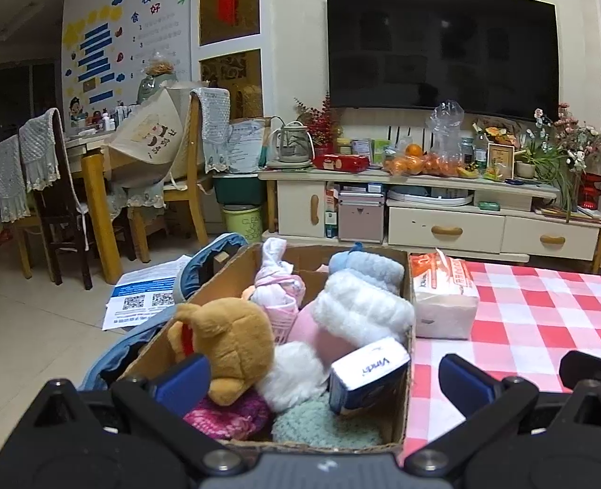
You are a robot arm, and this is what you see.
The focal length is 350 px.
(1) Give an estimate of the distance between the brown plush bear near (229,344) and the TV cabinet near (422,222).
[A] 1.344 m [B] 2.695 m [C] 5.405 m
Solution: [A]
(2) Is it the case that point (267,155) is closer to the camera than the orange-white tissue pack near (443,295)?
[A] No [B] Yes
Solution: [A]
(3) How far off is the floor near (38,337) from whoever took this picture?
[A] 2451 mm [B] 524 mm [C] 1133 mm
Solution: [C]
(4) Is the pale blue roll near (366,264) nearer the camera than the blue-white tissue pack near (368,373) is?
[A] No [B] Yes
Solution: [A]
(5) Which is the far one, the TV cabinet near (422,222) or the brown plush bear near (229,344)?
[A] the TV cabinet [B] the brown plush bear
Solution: [A]
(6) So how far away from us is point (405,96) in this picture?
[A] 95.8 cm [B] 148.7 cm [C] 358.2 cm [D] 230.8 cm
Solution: [B]
